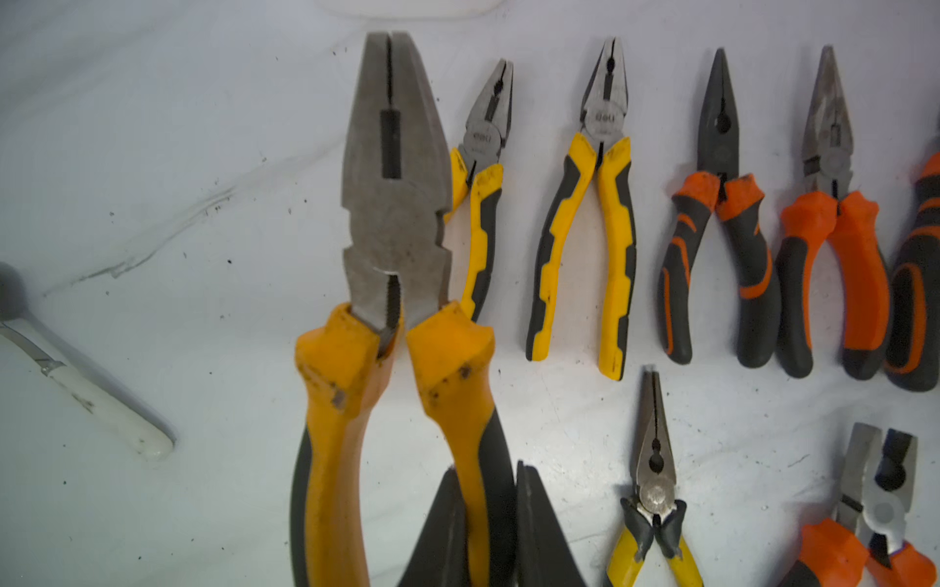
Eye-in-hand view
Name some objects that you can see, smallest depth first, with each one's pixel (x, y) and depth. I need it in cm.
- orange black pliers: [828, 211], 16.9 cm
- orange black pliers: [716, 186], 17.3 cm

